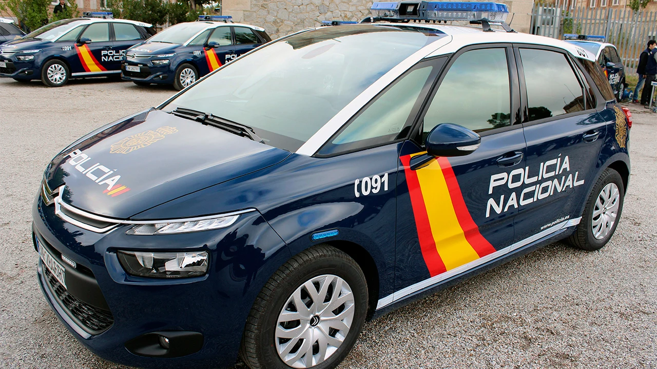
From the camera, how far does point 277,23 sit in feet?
62.4

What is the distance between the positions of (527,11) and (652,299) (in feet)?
55.1

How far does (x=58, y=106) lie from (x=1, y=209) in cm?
570

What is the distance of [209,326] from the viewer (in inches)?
81.8

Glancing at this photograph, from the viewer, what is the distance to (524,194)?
127 inches

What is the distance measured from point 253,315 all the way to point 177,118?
138cm

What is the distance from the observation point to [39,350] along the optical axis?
8.55 ft

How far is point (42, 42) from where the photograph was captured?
1131 centimetres

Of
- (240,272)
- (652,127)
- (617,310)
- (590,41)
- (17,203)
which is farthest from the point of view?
(590,41)

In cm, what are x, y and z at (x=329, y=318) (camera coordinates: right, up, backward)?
(1, -62, -242)

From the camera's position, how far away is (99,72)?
12.3m

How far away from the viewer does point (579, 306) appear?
3.37m

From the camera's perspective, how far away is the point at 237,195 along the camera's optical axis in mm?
2127

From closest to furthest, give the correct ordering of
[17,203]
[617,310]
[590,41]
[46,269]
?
[46,269] < [617,310] < [17,203] < [590,41]

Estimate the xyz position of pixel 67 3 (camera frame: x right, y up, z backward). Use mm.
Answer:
(-9249, 6412, -18531)

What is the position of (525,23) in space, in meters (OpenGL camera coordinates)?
(6.86, 5.60, -18.19)

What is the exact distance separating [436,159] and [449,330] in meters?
1.03

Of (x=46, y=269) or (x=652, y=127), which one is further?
(x=652, y=127)

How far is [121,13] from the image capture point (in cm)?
2495

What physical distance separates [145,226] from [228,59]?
11.1 metres

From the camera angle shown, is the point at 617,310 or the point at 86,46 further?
the point at 86,46

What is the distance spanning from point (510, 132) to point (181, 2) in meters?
30.0

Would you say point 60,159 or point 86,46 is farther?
point 86,46
